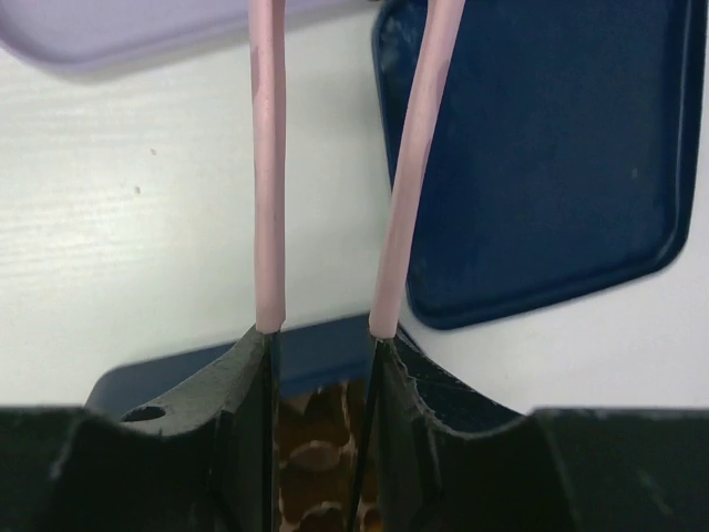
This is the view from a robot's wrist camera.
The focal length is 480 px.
the camera and the tray at pixel column 116, row 33 less than 20 in apart? Write 1 for yes and 0 for no.
1
How much is the distance from the lid at pixel column 548, row 155 to the tray at pixel column 116, row 33? (Unit: inches) Round it.
9 in
distance from camera to the lid at pixel column 548, row 155? (Unit: inches) Round it.
11 in
Give the depth of the spot at pixel column 480, row 111 relative to the camera. (Unit: inches) Round it.
10 in
